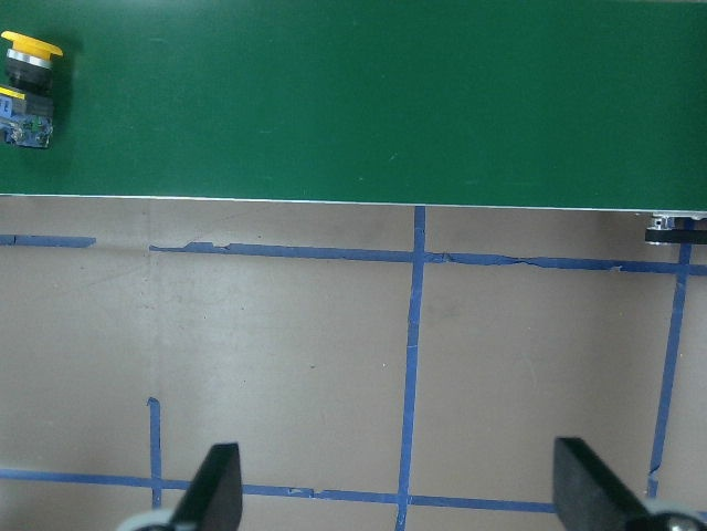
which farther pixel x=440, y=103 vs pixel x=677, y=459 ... pixel x=677, y=459
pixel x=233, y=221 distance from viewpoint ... 46.4 centimetres
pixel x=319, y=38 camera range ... 37.3 centimetres
